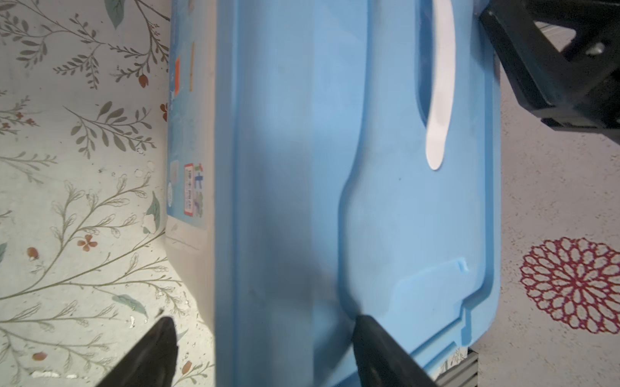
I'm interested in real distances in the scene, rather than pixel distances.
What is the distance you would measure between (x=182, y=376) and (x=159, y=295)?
0.191 m

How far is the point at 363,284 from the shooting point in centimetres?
10.8

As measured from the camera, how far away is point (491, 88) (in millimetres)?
202

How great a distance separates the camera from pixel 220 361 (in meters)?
0.077

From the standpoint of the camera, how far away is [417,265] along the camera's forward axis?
0.134 m

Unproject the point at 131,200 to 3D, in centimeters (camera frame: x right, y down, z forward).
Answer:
(-15.5, 0.6, 20.1)

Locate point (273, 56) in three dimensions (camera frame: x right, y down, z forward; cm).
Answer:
(-1.0, -3.5, 6.8)

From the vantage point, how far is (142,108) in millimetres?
204

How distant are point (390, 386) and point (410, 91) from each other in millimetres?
105

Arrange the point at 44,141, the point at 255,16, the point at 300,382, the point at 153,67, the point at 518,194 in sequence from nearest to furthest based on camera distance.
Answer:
1. the point at 255,16
2. the point at 300,382
3. the point at 44,141
4. the point at 153,67
5. the point at 518,194

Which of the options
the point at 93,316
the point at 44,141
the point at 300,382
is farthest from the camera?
the point at 93,316

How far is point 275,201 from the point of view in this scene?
0.076 m

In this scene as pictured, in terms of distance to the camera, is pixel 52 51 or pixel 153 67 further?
pixel 153 67

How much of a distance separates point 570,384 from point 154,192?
854 mm

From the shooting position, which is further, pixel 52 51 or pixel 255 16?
pixel 52 51

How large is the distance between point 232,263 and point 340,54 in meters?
0.073

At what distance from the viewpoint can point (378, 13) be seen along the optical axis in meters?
0.104

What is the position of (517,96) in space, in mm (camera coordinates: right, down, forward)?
(143, -65, 206)

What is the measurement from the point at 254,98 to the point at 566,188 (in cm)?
79.4

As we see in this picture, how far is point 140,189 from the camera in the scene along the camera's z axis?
8.08 inches

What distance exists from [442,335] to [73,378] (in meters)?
0.263

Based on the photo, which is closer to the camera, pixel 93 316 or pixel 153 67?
pixel 93 316

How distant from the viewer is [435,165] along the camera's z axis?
141 millimetres
